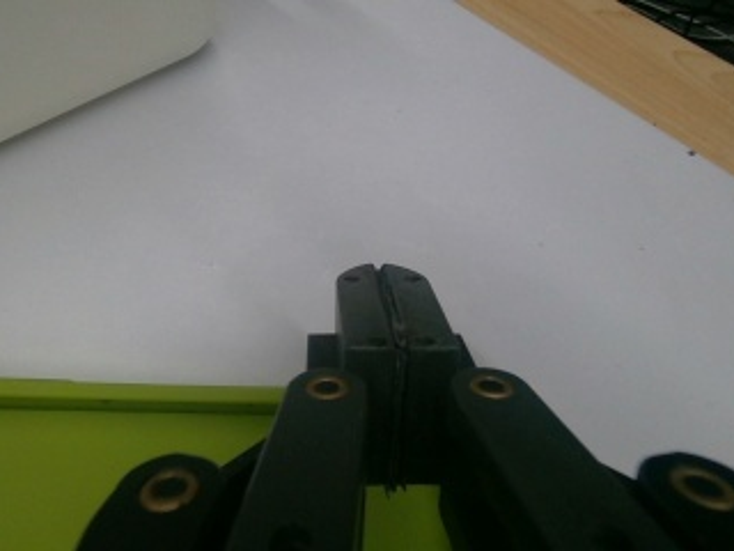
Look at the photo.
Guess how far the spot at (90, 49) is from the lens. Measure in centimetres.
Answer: 13.8
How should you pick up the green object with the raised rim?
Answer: Grip its raised rim gently
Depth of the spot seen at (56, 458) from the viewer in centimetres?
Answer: 8.7
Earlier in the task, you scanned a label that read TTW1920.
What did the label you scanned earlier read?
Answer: The label read TTW1920.
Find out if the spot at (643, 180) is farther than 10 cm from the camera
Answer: yes
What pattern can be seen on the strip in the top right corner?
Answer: It has a light wood grain pattern.
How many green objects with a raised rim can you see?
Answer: There is one green object with a raised rim.
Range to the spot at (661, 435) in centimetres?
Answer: 12.9
